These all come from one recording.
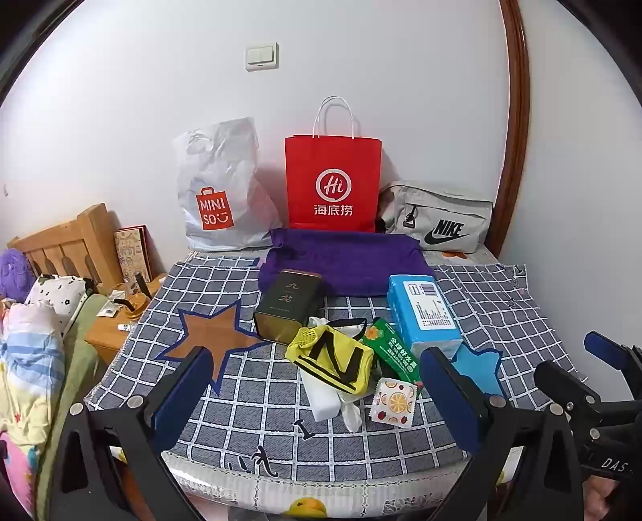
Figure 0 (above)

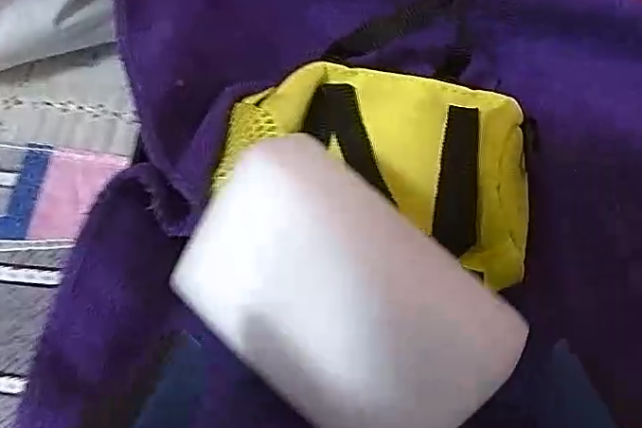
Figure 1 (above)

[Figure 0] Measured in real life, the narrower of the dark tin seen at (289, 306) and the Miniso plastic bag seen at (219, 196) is the dark tin.
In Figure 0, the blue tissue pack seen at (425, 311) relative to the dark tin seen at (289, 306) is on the right.
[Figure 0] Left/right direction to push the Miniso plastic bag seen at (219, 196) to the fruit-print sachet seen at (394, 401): right.
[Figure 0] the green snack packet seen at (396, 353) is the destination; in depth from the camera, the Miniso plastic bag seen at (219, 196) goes closer
